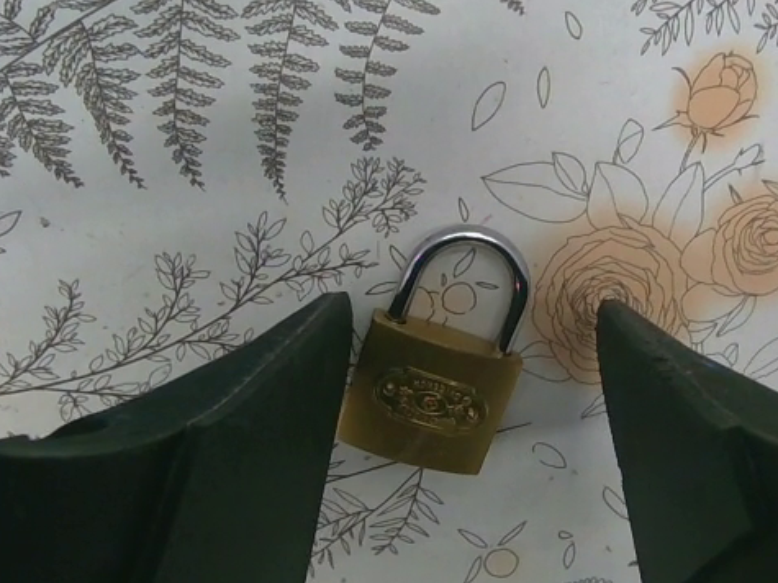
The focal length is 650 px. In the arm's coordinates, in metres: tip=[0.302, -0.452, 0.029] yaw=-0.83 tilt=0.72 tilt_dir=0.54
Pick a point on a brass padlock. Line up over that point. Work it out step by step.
Brass padlock: at (433, 385)
Where the gripper would land: (467, 305)
Gap right in the picture: about -0.009 m
Gap up in the picture: about -0.016 m
Picture right, in the arm's axes = (cos(yaw), sin(yaw)) = (cos(-0.83), sin(-0.83)) = (0.675, -0.738)
Picture up, in the arm's axes = (-sin(yaw), cos(yaw)) = (0.738, 0.675)
Move = gap right * picture right + gap up * picture up = -0.009 * (0.675, -0.738) + (-0.016) * (0.738, 0.675) = (-0.018, -0.004) m
Goal = tip + move = (0.302, -0.452) + (-0.018, -0.004) = (0.284, -0.456) m
Length of the move = sqrt((-0.018)^2 + (-0.004)^2) = 0.018 m
Lined up already (within 0.02 m)? 0.018 < 0.02, so yes
